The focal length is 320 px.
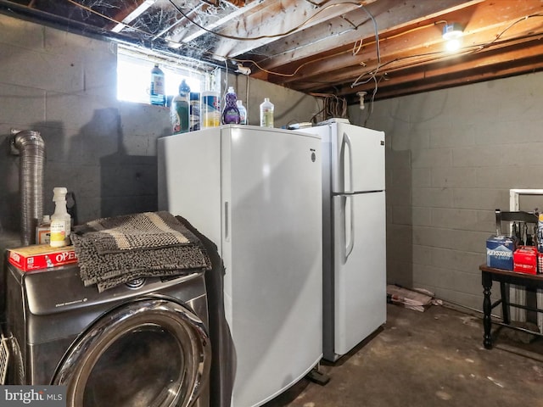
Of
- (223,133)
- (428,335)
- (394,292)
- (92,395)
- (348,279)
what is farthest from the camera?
(394,292)

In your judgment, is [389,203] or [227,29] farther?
[389,203]

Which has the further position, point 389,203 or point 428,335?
point 389,203

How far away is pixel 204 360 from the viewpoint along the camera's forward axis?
145 centimetres

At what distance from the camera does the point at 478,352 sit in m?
2.38

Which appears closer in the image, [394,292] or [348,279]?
[348,279]

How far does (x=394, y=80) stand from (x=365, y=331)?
2314mm

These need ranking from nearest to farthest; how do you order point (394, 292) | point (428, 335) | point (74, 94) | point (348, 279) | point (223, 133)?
point (223, 133) < point (74, 94) < point (348, 279) < point (428, 335) < point (394, 292)

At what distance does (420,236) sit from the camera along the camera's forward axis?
3.42 metres

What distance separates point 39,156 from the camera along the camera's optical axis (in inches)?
64.9

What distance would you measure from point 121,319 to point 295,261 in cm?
94

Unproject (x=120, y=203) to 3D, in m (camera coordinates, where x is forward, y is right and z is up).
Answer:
(2.10, -0.98, 0.00)

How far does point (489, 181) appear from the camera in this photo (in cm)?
299

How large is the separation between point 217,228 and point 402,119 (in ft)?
9.00

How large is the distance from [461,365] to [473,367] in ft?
0.21

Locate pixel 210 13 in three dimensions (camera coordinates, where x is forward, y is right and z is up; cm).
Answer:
(189, -35, 111)

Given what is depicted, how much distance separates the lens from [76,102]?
191 cm

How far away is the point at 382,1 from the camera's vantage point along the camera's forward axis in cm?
195

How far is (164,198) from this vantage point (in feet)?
6.51

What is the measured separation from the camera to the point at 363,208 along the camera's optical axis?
7.83 feet

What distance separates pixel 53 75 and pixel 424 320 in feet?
11.0

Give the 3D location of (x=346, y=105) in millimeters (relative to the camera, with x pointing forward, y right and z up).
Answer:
(3779, 876, 1144)

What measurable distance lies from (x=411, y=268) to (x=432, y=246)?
1.08 ft
